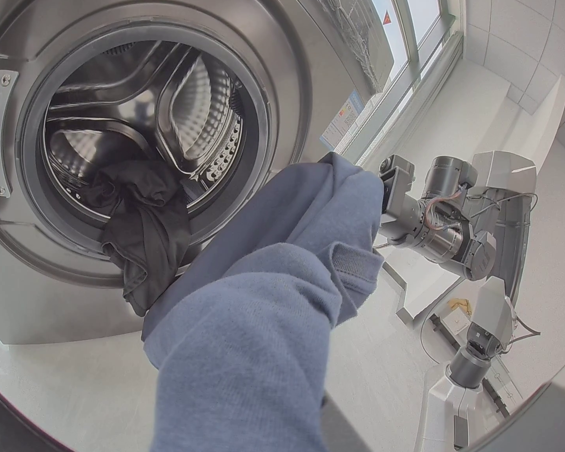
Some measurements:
The z-distance from the camera to the spot at pixel (400, 121) is 177 cm.
The range offset of the spot at pixel (374, 382) beyond the spot at pixel (236, 70) is 59 cm.
From the lens, the spot at pixel (133, 272) is about 24 cm away.
In the depth comparison of the spot at pixel (400, 314) and the spot at pixel (345, 166), the closer one is the spot at pixel (345, 166).
The real-world distance between the spot at pixel (374, 382) and the spot at pixel (236, 70) is approximately 119 cm.
In camera coordinates, the spot at pixel (297, 115) has a depth of 28 cm.
